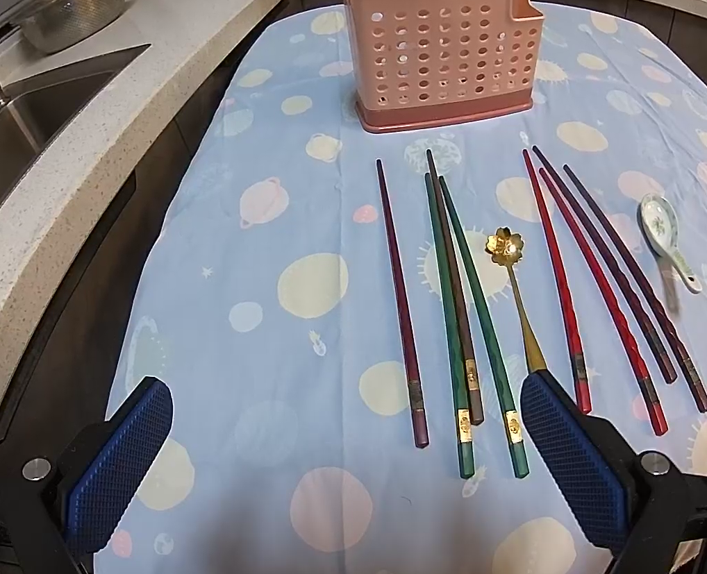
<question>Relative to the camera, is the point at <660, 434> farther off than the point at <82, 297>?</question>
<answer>No</answer>
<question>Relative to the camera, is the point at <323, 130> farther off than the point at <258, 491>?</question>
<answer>Yes</answer>
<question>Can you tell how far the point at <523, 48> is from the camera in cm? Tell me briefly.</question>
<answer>Close to 33.1 centimeters.</answer>
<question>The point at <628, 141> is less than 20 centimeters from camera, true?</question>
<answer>No</answer>
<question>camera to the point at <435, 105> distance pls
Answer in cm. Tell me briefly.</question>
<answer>Looks like 36.7 centimeters.</answer>
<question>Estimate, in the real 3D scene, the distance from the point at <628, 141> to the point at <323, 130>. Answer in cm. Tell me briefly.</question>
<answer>Somewhere around 31.3 centimeters.</answer>
